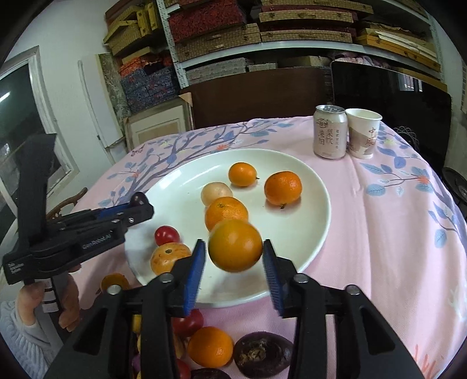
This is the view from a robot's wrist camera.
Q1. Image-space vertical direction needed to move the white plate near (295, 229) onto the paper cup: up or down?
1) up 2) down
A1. 1

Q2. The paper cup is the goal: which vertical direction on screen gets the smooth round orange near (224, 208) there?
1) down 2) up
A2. 2

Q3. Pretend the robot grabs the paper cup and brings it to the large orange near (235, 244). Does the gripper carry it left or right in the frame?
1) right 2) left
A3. 2

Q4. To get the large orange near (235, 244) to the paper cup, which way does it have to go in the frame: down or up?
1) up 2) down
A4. 1

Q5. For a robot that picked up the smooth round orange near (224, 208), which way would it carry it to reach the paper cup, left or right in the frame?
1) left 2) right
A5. 2

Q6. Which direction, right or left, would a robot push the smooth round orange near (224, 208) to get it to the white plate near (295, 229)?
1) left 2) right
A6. 2

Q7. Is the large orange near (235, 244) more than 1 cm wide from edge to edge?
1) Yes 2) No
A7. 1

